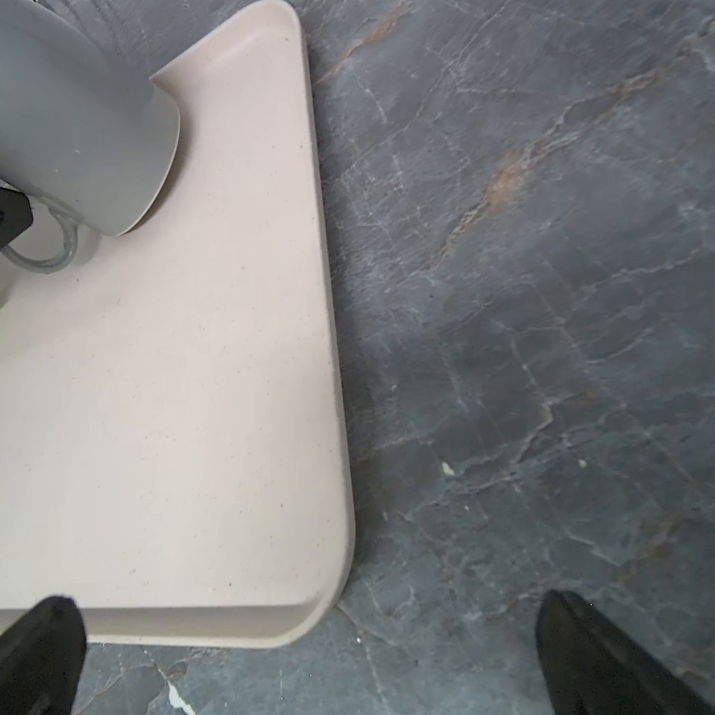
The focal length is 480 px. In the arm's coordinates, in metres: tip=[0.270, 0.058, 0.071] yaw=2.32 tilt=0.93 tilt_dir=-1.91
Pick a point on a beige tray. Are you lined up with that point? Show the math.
Beige tray: pixel (121, 402)
Where the gripper would land if it went straight down: (420, 585)
Error right in the image ≈ -0.148 m
Error up in the image ≈ 0.070 m
Image right, in the arm's axes = (cos(yaw), sin(yaw)) = (cos(2.32), sin(2.32)) = (-0.681, 0.732)
Image up, in the arm's axes = (-sin(yaw), cos(yaw)) = (-0.732, -0.681)
Move = error right × image right + error up × image up = -0.148 × (-0.681, 0.732) + 0.070 × (-0.732, -0.681) = (0.050, -0.156) m
New position = tip + move = (0.270, 0.058) + (0.050, -0.156) = (0.320, -0.098) m
Distance to move = √(0.050² + (-0.156)²) = 0.164 m
Lined up (within 0.02 m)? 0.164 ≥ 0.02, so no
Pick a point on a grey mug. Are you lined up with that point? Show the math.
Grey mug: pixel (40, 107)
Where the gripper would land if it went straight down: (420, 585)
Error right in the image ≈ -0.134 m
Error up in the image ≈ 0.177 m
Image right, in the arm's axes = (cos(yaw), sin(yaw)) = (cos(2.32), sin(2.32)) = (-0.681, 0.732)
Image up, in the arm's axes = (-sin(yaw), cos(yaw)) = (-0.732, -0.681)
Move = error right × image right + error up × image up = -0.134 × (-0.681, 0.732) + 0.177 × (-0.732, -0.681) = (-0.038, -0.219) m
New position = tip + move = (0.270, 0.058) + (-0.038, -0.219) = (0.232, -0.161) m
Distance to move = √((-0.038)² + (-0.219)²) = 0.222 m
Lined up (within 0.02 m)? 0.222 ≥ 0.02, so no
